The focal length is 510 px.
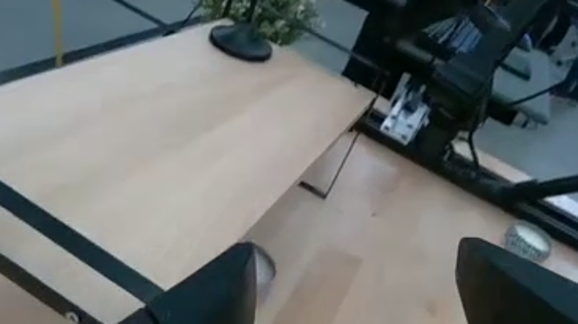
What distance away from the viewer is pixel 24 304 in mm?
386

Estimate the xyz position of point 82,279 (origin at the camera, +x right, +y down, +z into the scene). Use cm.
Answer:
(-10.0, 5.7, 24.8)

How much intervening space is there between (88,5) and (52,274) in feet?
9.49

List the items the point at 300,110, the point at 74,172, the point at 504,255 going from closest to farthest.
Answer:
1. the point at 504,255
2. the point at 74,172
3. the point at 300,110

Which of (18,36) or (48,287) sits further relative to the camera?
(18,36)

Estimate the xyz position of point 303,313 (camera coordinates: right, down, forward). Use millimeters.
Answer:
(13, 140, 469)

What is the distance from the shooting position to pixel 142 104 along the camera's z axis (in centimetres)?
38.9

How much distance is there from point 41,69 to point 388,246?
2.00m

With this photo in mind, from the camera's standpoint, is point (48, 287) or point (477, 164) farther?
point (477, 164)

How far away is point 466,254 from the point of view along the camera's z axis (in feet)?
0.33

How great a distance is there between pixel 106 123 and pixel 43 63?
6.926 ft

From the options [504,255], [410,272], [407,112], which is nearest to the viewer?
[504,255]

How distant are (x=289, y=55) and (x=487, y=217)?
1.261ft

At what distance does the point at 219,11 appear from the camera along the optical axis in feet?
2.19

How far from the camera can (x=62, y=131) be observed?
0.33m

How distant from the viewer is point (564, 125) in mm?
3500

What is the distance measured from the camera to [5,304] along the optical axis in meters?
0.38

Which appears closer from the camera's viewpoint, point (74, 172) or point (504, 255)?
point (504, 255)

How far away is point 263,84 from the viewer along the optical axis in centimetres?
48.6

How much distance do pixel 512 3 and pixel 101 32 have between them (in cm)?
232.6

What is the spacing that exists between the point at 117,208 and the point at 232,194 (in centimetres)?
7.6

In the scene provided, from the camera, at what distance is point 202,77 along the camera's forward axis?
0.45 metres

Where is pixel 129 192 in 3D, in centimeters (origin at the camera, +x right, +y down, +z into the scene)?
(-9.5, 1.8, 30.9)
